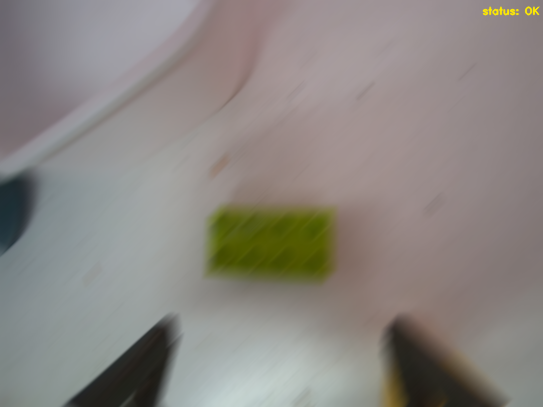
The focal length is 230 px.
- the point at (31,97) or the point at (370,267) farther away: point at (31,97)
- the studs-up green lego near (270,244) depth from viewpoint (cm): 11.7
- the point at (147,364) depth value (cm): 7.6
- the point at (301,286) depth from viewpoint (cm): 13.2
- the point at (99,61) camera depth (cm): 15.9
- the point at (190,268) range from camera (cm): 14.4
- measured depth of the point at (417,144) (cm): 12.7
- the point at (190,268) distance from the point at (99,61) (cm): 14.6
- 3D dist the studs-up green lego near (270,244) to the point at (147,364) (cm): 6.5
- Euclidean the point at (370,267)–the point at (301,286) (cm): 4.0
